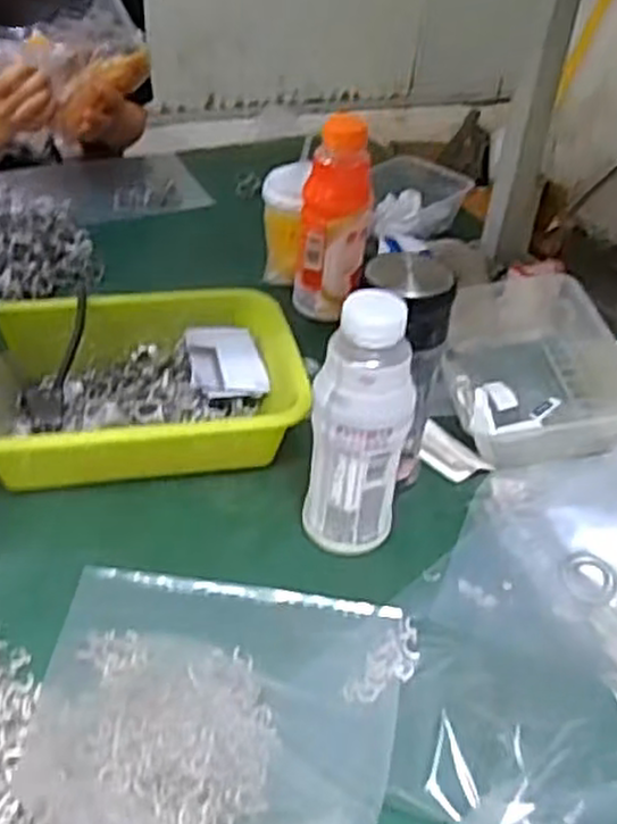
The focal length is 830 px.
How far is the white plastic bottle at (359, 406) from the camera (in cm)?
56.6
